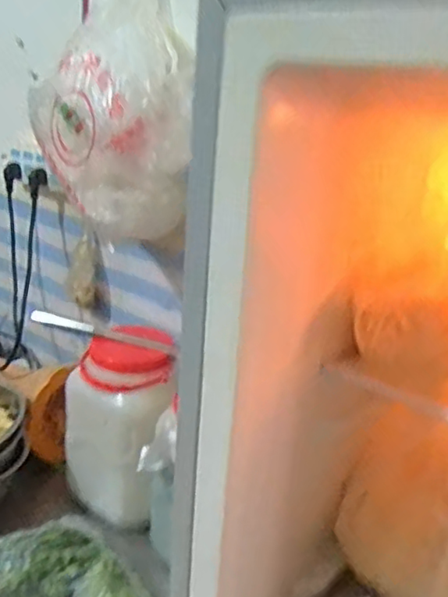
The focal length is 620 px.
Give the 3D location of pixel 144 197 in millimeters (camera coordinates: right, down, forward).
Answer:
(-118, -150, 914)

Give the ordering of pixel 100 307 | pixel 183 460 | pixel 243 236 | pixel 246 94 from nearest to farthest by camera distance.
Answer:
pixel 246 94 → pixel 243 236 → pixel 183 460 → pixel 100 307

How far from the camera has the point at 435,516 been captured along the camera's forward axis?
0.484 meters

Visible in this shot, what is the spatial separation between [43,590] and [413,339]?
0.636m

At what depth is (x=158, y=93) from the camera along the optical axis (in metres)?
0.845

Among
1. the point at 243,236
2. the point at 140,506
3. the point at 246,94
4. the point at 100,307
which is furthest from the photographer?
the point at 100,307

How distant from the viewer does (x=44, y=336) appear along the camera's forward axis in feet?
4.505

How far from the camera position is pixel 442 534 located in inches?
18.91

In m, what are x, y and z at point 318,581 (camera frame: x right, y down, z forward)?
(0.078, 0.234, 0.520)

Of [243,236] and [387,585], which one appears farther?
[387,585]

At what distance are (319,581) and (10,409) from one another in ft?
2.514

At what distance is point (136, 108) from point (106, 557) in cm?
63.1

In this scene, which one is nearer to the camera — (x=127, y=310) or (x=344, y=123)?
(x=344, y=123)

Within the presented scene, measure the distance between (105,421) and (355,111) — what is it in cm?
75.8

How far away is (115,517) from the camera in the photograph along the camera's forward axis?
3.435 feet

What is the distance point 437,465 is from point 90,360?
2.197ft

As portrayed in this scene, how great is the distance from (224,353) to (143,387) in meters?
0.621

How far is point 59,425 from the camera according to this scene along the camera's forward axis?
1.202 meters

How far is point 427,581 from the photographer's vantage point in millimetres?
480

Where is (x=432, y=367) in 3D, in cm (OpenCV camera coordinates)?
(14.4, 4.8, 43.8)

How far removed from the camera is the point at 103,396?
1.000 m

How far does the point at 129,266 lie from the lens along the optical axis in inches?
47.11

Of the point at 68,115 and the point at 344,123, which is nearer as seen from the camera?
the point at 344,123
